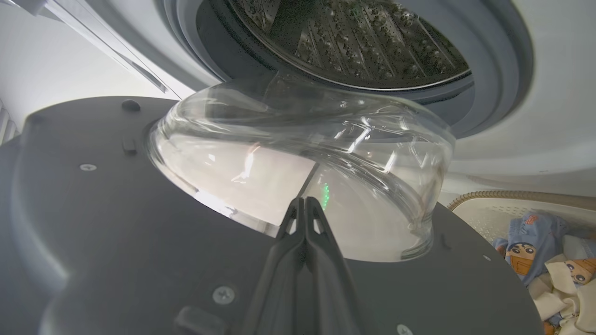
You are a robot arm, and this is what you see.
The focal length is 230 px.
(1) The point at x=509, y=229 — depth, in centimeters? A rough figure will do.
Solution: 38 cm
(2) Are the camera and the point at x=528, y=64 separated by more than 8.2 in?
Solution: no
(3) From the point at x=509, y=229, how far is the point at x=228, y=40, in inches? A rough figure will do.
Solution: 21 in
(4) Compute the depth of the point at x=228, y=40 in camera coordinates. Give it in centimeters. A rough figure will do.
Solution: 28 cm
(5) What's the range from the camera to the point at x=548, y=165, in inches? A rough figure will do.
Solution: 9 in
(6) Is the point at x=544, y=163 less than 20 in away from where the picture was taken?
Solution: yes
